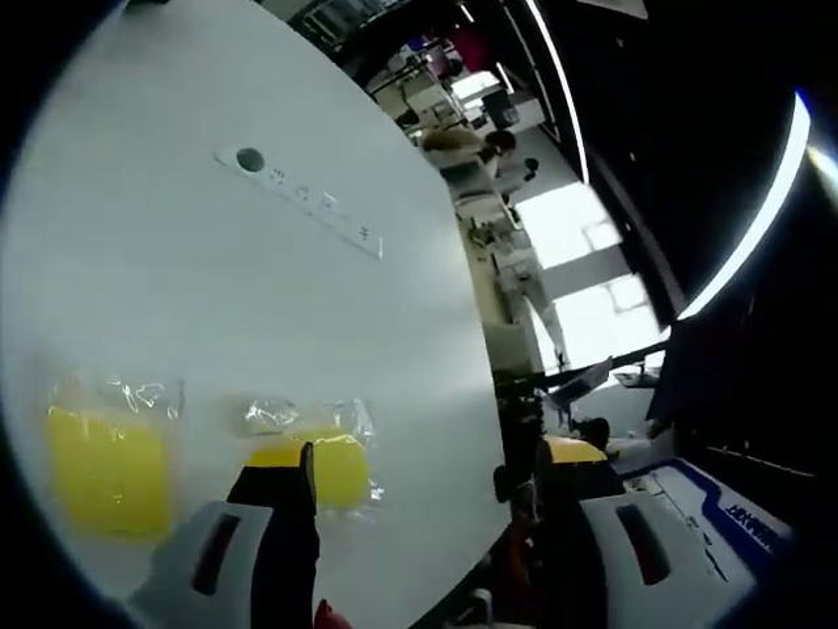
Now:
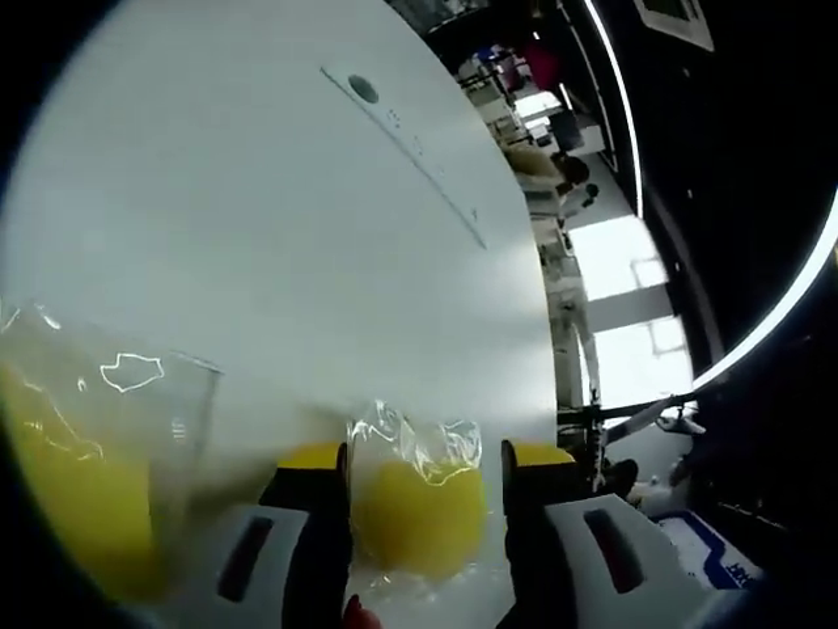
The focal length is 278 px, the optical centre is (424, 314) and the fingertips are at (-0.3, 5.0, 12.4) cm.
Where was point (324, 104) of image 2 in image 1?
[215, 184]
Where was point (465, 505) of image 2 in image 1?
[348, 461]
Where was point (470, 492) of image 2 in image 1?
[353, 451]
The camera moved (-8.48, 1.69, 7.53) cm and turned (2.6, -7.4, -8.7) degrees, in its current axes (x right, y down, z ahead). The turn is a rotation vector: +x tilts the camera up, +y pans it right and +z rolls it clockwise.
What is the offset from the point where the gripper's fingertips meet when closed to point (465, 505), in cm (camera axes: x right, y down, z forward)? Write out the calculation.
Same point in image 1: (348, 461)
Lens distortion: too large to triangulate
Depth by eye ≈ 13.2 cm
Right of the camera ≈ 2.4 cm
Down from the camera ≈ 11.0 cm
Offset = (right, down, depth) - fingertips = (2.4, 11.0, 13.2) - (-0.3, 5.0, 12.4) = (2.7, 6.0, 0.8) cm
Would closing now pinch that exact spot? no
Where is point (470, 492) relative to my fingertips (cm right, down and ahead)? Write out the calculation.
Same point in image 1: (353, 451)
Lens distortion: too large to triangulate
Depth by eye ≈ 13.9 cm
Right of the camera ≈ 2.8 cm
Down from the camera ≈ 10.5 cm
Offset = (right, down, depth) - fingertips = (2.8, 10.5, 13.9) - (-0.3, 5.0, 12.4) = (3.1, 5.5, 1.5) cm
Would closing now pinch that exact spot? no
